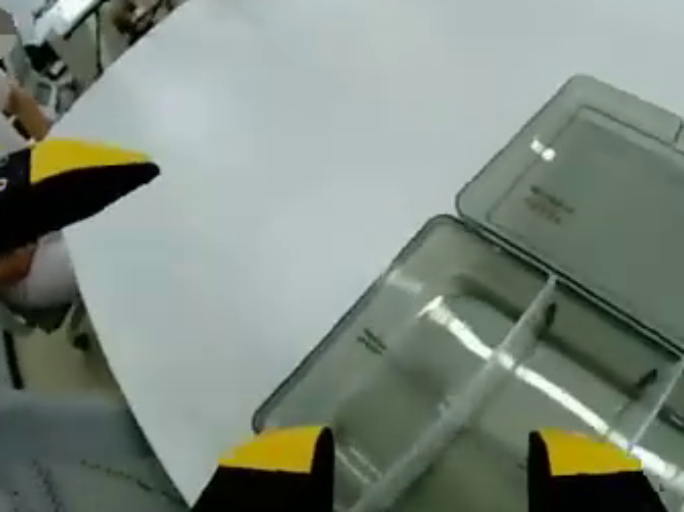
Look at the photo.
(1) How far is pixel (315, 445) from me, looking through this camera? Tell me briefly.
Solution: Roughly 10.5 cm.
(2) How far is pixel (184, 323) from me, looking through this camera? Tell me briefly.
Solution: Roughly 25.5 cm.
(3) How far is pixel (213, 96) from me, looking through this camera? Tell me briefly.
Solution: Roughly 37.0 cm.
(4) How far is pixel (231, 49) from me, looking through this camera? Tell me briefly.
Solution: Roughly 41.0 cm.
